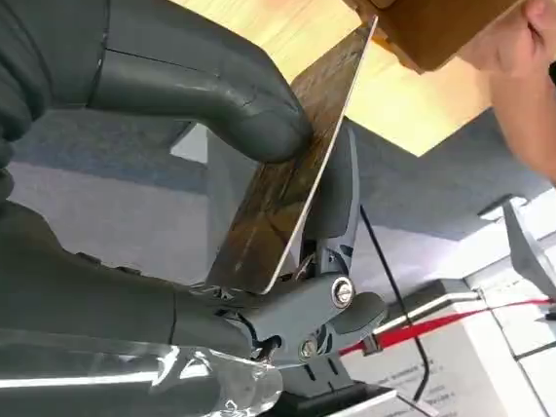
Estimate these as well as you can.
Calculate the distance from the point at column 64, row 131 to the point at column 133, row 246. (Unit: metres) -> 0.9 m
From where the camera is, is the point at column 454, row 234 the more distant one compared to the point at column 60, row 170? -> Yep
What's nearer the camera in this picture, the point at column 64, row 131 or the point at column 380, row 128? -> The point at column 380, row 128
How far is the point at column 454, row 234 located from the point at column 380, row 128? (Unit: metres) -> 3.5 m
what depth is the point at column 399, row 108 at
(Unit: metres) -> 0.5 m
